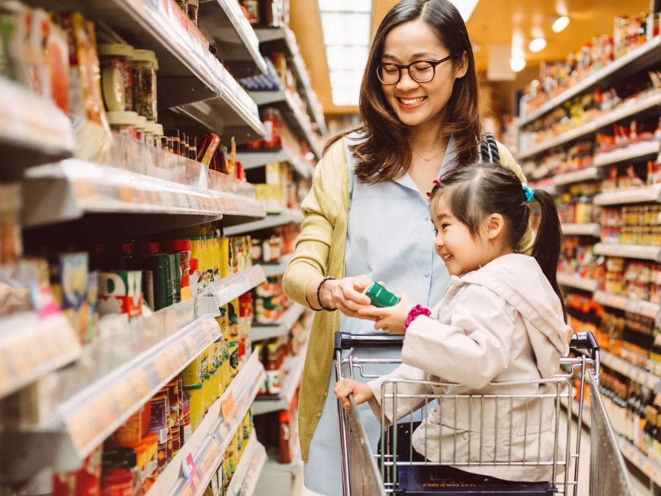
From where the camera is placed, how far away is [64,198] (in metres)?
0.81

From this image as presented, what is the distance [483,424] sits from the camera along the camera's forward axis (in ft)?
4.47

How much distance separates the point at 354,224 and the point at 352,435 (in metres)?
0.64

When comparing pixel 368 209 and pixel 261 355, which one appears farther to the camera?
pixel 261 355

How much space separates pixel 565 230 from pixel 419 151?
3.99m

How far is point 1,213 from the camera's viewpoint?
2.54 feet

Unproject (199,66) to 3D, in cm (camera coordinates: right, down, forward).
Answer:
(-30, -42, 163)

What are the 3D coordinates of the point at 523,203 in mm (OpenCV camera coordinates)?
(420, -97, 1502)

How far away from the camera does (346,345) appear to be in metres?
1.63

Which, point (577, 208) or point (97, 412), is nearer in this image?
point (97, 412)

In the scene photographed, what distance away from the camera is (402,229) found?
187 centimetres

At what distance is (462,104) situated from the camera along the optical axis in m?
1.95

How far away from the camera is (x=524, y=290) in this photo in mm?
1338

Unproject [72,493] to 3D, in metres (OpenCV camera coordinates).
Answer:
(-0.38, 0.36, 1.05)

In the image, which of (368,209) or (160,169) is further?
(368,209)

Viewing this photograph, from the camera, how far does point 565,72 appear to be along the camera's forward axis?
581cm

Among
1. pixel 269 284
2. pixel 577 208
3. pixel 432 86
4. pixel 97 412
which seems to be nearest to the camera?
pixel 97 412

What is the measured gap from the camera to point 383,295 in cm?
145

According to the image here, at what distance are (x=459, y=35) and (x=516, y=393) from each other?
99 cm

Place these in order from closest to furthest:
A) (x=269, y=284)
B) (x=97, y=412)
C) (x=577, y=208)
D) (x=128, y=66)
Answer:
(x=97, y=412), (x=128, y=66), (x=269, y=284), (x=577, y=208)

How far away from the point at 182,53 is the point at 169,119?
0.94m

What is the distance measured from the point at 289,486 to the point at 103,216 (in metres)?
2.60

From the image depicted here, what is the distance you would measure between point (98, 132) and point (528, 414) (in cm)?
96
